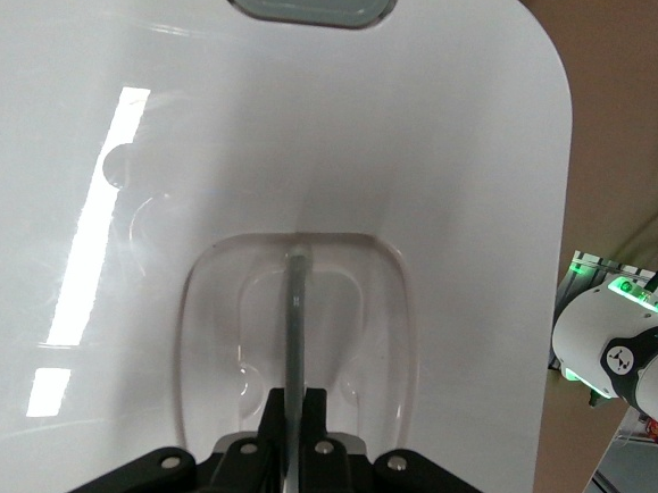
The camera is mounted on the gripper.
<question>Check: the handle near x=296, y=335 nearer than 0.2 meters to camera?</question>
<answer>yes</answer>
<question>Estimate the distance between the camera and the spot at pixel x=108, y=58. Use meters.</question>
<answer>0.145</answer>
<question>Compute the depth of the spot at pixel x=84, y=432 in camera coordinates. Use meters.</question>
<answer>0.165</answer>
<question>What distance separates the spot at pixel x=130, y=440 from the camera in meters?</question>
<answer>0.170</answer>
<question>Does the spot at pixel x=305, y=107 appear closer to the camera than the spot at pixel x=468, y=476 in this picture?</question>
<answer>yes</answer>
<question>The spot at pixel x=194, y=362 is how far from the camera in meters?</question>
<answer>0.174</answer>
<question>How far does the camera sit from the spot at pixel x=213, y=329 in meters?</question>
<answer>0.173</answer>
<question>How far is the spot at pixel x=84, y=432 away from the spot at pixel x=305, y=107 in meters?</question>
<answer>0.149</answer>
